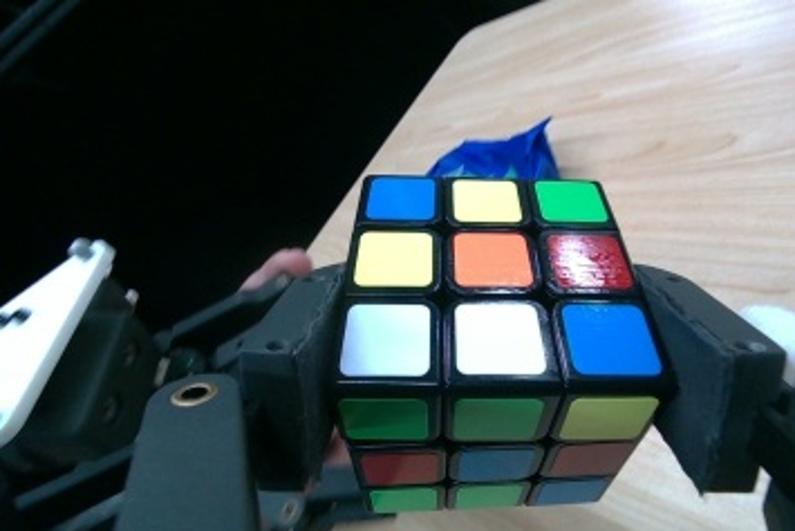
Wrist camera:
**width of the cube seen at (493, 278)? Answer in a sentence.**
Width-wise, the cube seen at (493, 278) comes in at 5.6 cm.

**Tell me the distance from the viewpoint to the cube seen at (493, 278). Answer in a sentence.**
By my estimate, the cube seen at (493, 278) is 9.3 cm from the camera.

